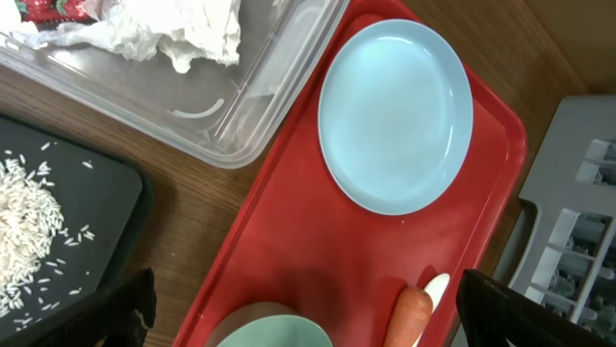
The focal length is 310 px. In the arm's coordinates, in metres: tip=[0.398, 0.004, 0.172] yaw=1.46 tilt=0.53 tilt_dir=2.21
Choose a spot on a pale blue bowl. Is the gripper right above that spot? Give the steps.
Pale blue bowl: pixel (397, 102)
Where the gripper would land: (221, 192)
Gap right in the picture ≈ 0.174 m
Gap up in the picture ≈ 0.084 m
Picture right, in the arm's axes = (cos(yaw), sin(yaw)) = (cos(1.46), sin(1.46)) = (0.111, 0.994)
Picture up, in the arm's axes = (-sin(yaw), cos(yaw)) = (-0.994, 0.111)
Move = gap right * picture right + gap up * picture up = 0.174 * (0.111, 0.994) + 0.084 * (-0.994, 0.111) = (-0.064, 0.182) m
Target = tip + move = (0.398, 0.004) + (-0.064, 0.182) = (0.334, 0.186) m
Distance to move = sqrt((-0.064)^2 + 0.182^2) = 0.193 m
Lined up (within 0.02 m)? 0.193 >= 0.02, so no
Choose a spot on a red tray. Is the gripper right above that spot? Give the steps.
Red tray: pixel (318, 255)
Where the gripper would land: (221, 192)
Gap right in the picture ≈ 0.090 m
Gap up in the picture ≈ -0.067 m
Picture right, in the arm's axes = (cos(yaw), sin(yaw)) = (cos(1.46), sin(1.46)) = (0.111, 0.994)
Picture up, in the arm's axes = (-sin(yaw), cos(yaw)) = (-0.994, 0.111)
Move = gap right * picture right + gap up * picture up = 0.090 * (0.111, 0.994) + (-0.067) * (-0.994, 0.111) = (0.077, 0.082) m
Target = tip + move = (0.398, 0.004) + (0.077, 0.082) = (0.475, 0.086) m
Distance to move = sqrt(0.077^2 + 0.082^2) = 0.112 m
Lined up (within 0.02 m)? 0.112 >= 0.02, so no
